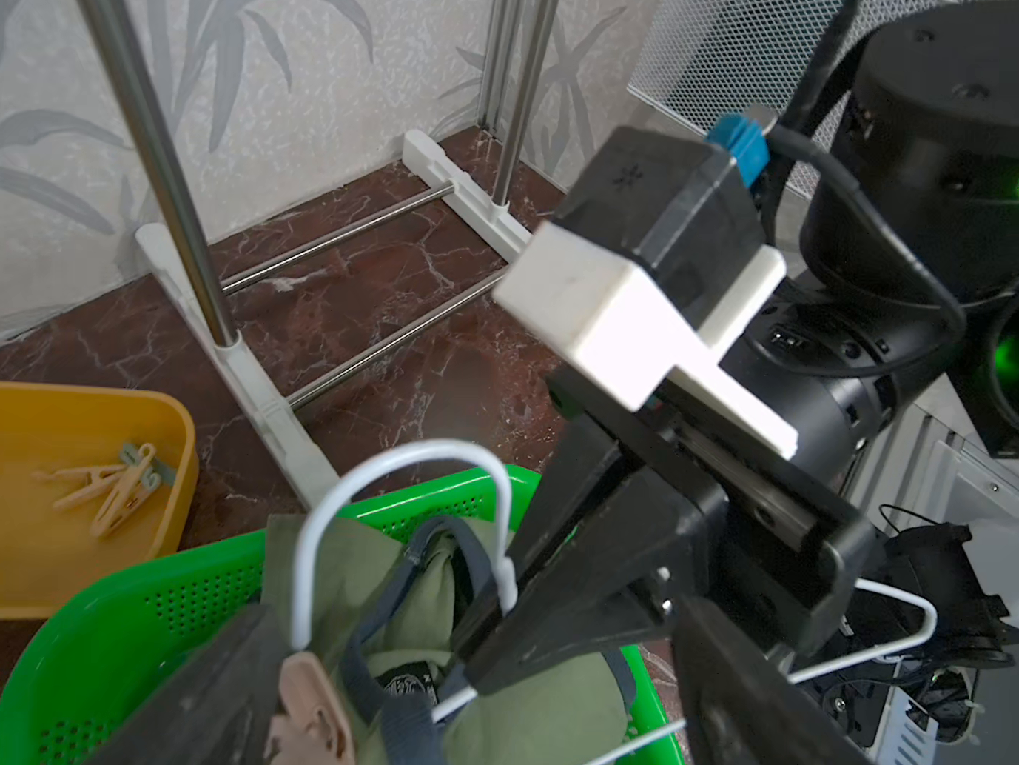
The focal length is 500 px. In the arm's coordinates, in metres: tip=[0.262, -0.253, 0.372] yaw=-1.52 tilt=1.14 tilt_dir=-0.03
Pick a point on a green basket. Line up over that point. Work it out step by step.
Green basket: pixel (129, 629)
Going straight down, the gripper lands at: (397, 733)
Error right in the picture ≈ -0.185 m
Error up in the picture ≈ 0.049 m
Picture right, in the arm's axes = (cos(yaw), sin(yaw)) = (cos(-1.52), sin(-1.52)) = (0.051, -0.999)
Picture up, in the arm's axes = (-sin(yaw), cos(yaw)) = (0.999, 0.051)
Move = error right × picture right + error up × picture up = -0.185 × (0.051, -0.999) + 0.049 × (0.999, 0.051) = (0.040, 0.187) m
New position = tip + move = (0.262, -0.253) + (0.040, 0.187) = (0.302, -0.066) m
Length of the move = √(0.040² + 0.187²) = 0.191 m
Lined up to begin with (within 0.02 m)? 0.191 ≥ 0.02, so no
